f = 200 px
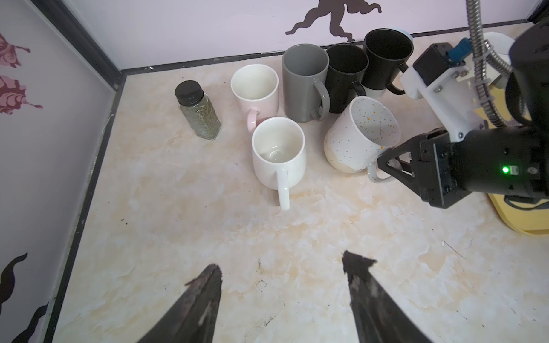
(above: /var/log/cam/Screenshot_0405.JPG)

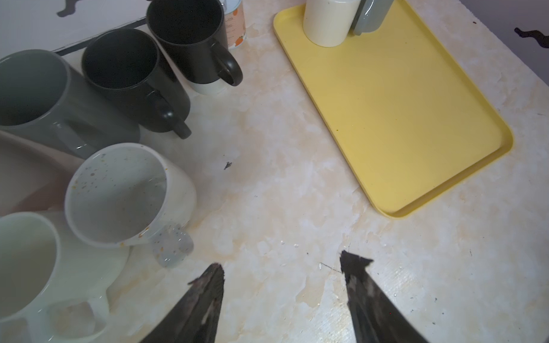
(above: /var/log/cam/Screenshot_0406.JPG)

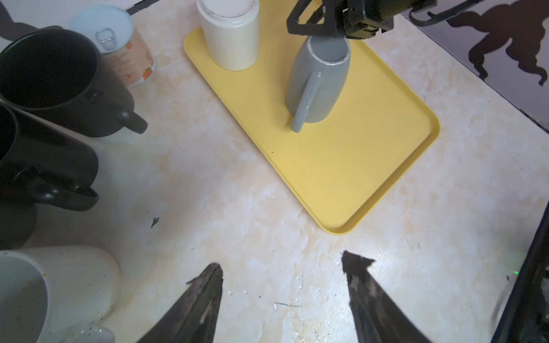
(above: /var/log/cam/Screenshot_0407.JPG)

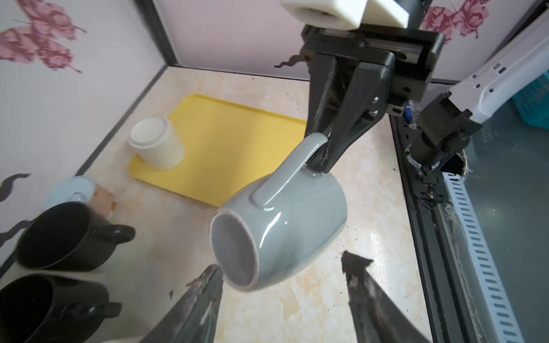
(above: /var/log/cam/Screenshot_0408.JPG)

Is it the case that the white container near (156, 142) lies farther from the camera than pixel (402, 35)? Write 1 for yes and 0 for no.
1
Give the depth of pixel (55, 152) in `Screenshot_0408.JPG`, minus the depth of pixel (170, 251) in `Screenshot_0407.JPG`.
19.4 centimetres
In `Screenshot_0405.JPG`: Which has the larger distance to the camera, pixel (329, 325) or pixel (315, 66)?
Pixel (315, 66)
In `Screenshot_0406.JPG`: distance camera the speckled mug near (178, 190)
Around 21.3 centimetres
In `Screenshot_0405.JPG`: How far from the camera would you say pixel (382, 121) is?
Around 31.0 centimetres
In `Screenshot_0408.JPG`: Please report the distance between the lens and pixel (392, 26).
Around 12.5 centimetres
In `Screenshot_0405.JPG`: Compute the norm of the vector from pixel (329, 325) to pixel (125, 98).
Around 58.1 centimetres
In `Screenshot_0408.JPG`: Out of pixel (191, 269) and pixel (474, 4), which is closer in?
Pixel (191, 269)
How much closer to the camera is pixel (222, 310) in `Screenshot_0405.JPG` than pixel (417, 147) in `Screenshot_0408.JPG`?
12.6 centimetres
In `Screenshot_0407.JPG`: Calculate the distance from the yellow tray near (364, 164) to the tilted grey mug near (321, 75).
Around 14.6 centimetres
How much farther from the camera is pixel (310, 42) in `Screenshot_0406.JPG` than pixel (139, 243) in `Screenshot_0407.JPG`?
9.1 centimetres
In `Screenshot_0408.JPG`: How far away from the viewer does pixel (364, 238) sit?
Around 37.6 centimetres
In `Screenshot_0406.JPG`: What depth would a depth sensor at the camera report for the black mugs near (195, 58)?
Around 24.1 centimetres
